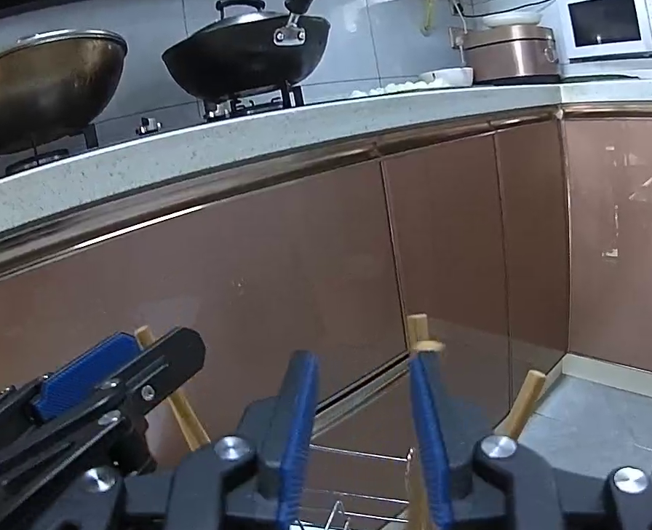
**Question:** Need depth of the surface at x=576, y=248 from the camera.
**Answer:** 96.8 centimeters

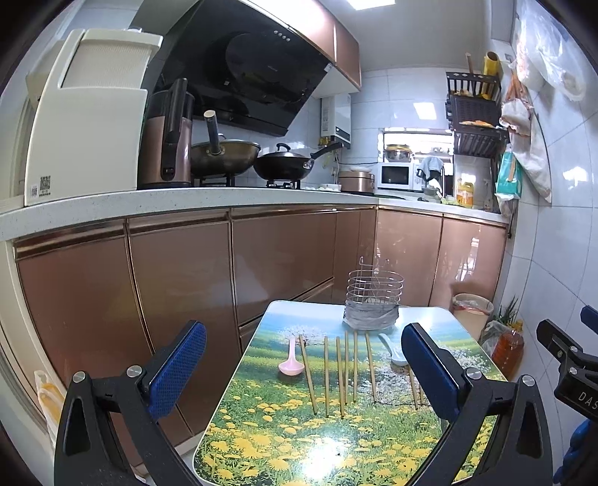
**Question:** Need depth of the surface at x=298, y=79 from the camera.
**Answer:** 94.8 centimeters

